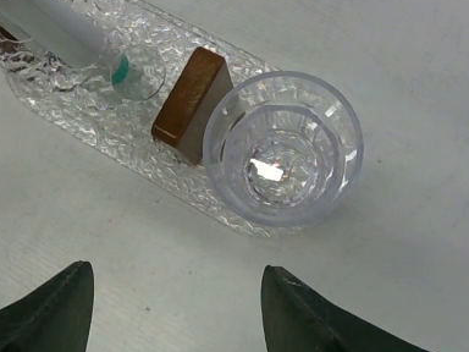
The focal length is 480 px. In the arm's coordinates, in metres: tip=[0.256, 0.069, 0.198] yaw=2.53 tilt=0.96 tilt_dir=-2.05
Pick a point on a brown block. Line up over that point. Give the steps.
Brown block: at (204, 82)
Going straight down, the gripper lands at: (230, 265)
Gap right in the image ≈ -0.007 m
Gap up in the image ≈ 0.105 m
Image right, in the arm's axes = (cos(yaw), sin(yaw)) = (cos(2.53), sin(2.53)) = (-0.819, 0.574)
Image up, in the arm's axes = (-sin(yaw), cos(yaw)) = (-0.574, -0.819)
Move = gap right * image right + gap up * image up = -0.007 * (-0.819, 0.574) + 0.105 * (-0.574, -0.819) = (-0.055, -0.090) m
Goal = tip + move = (0.256, 0.069) + (-0.055, -0.090) = (0.201, -0.021) m
Length of the move = sqrt((-0.055)^2 + (-0.090)^2) = 0.105 m
Lined up before moving (within 0.02 m)? 0.105 >= 0.02, so no
